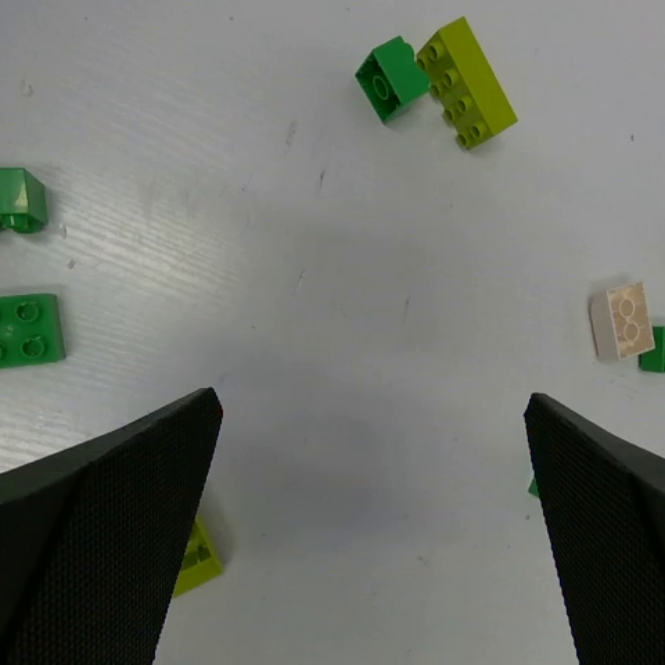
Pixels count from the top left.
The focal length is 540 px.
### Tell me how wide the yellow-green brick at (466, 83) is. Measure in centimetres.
3.3 cm

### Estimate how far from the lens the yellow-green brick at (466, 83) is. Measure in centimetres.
29.1 cm

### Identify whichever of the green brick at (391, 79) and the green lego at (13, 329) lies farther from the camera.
The green brick

